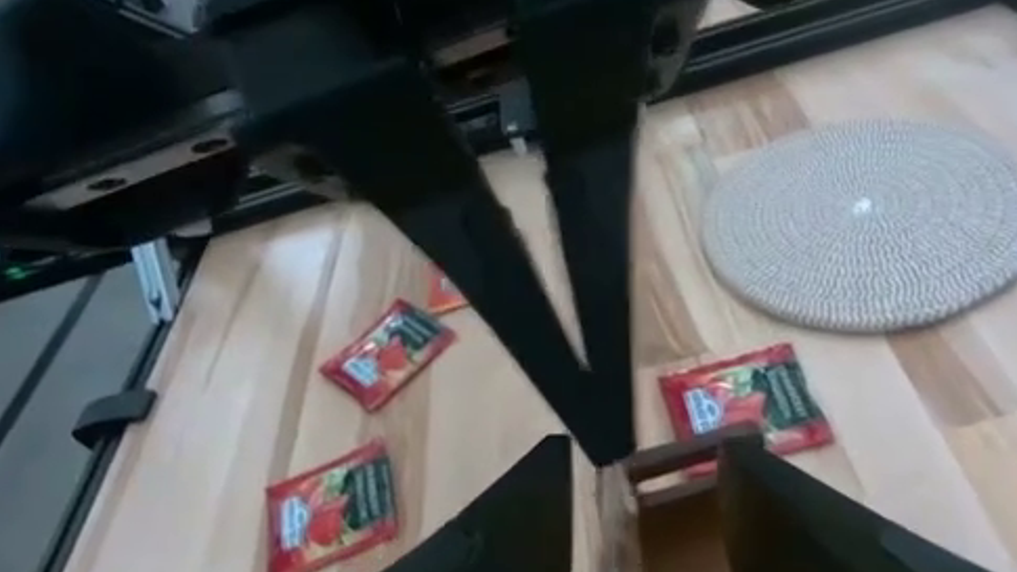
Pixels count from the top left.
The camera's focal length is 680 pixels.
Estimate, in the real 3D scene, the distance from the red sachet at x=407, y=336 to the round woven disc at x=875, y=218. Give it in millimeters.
roughly 307 mm
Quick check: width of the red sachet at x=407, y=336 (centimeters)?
roughly 7.2 cm
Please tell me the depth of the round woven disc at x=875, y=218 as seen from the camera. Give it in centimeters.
roughly 41.3 cm
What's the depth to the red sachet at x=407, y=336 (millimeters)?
roughly 459 mm
